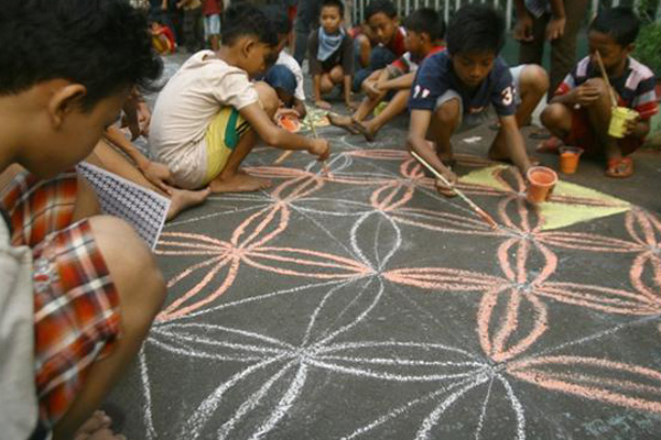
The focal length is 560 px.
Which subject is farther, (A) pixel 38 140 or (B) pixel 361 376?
(B) pixel 361 376

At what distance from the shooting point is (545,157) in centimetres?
326

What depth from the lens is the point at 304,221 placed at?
8.16ft

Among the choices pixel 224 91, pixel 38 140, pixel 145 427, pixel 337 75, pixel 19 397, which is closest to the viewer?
pixel 19 397

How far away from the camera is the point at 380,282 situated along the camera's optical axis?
195 centimetres

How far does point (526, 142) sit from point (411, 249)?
1.77 metres

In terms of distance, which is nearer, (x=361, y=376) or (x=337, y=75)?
(x=361, y=376)

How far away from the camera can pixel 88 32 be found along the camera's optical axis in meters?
1.00

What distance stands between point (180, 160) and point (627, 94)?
7.53 ft

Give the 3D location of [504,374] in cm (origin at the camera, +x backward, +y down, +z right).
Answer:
(-147, 41, 46)

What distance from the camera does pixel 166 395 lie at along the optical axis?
1425 mm

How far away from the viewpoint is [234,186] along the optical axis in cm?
286

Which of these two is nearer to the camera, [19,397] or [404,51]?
[19,397]

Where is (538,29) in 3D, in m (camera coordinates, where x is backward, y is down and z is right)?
(-3.67, -1.25, 1.36)

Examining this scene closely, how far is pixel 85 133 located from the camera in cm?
108

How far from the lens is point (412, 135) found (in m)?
2.79

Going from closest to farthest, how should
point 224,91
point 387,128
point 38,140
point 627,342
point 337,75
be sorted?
point 38,140
point 627,342
point 224,91
point 387,128
point 337,75

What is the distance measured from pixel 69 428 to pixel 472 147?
297 cm

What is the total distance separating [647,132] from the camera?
2904 millimetres

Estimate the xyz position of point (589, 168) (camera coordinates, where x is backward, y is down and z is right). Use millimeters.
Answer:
(-3061, -280, 1416)

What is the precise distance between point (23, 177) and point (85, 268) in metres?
0.44

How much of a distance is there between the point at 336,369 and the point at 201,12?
32.0 feet

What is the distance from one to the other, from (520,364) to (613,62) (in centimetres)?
201
